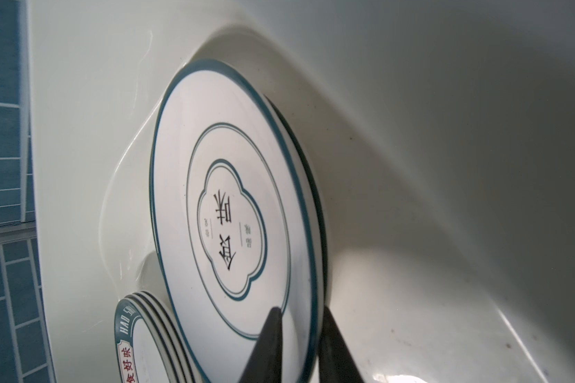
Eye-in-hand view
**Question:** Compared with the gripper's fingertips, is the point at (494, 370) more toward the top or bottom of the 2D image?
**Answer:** Bottom

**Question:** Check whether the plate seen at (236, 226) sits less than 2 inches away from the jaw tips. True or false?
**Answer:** False

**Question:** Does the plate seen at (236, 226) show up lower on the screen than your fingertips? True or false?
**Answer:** False

